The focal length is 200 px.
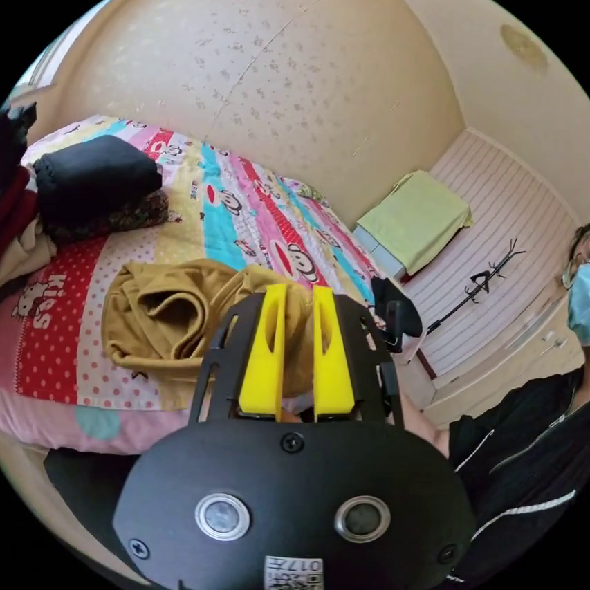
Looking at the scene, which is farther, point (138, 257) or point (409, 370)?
point (409, 370)

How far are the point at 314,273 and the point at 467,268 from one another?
2.639 metres

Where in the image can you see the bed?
[57, 361]

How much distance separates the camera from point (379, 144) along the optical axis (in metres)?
1.733

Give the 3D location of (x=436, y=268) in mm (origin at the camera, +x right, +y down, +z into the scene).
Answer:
(2045, -382, 2369)

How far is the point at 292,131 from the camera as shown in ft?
4.561

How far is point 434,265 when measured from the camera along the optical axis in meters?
2.385

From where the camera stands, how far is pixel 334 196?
214.7cm

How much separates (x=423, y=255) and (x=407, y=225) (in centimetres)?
45.2

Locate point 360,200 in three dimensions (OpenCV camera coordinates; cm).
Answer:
(85.8, -125.5, 233.3)

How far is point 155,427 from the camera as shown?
19.5 centimetres

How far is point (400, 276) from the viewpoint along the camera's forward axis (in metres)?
2.355

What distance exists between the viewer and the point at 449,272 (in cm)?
223.4

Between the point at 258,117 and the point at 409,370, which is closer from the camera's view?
the point at 258,117

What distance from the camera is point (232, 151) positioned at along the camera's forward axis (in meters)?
1.356

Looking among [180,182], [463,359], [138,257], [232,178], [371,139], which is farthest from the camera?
[463,359]

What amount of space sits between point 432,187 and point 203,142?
2722 mm

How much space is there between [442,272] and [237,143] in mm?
2940
